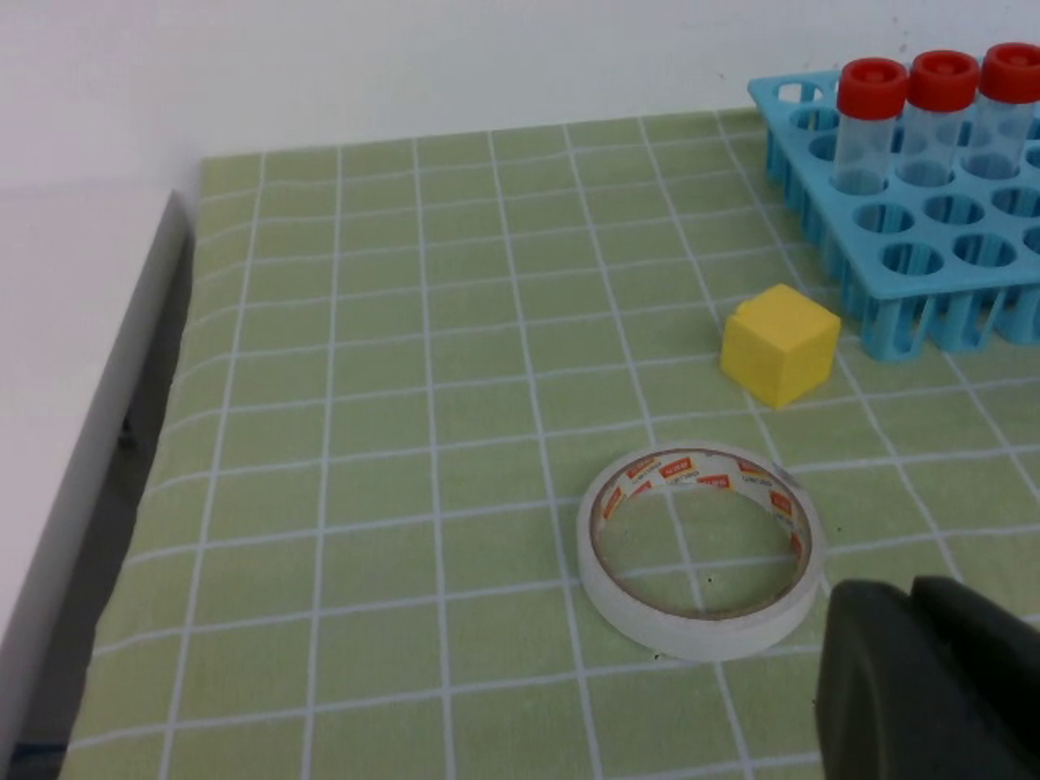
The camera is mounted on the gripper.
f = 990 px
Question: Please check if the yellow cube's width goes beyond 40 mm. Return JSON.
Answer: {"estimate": true}

